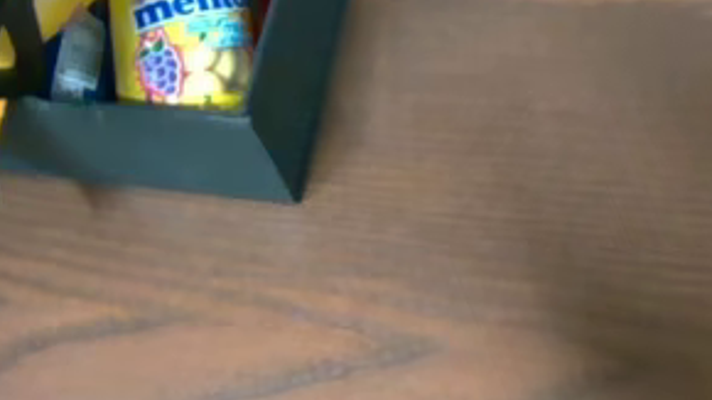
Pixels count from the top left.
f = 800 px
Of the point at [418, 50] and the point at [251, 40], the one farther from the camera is the point at [418, 50].
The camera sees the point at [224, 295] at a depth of 35.2 centimetres.
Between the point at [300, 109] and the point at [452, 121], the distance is 7.1 centimetres.
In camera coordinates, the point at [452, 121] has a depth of 37.1 centimetres.
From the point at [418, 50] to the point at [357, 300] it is 13.0 centimetres.
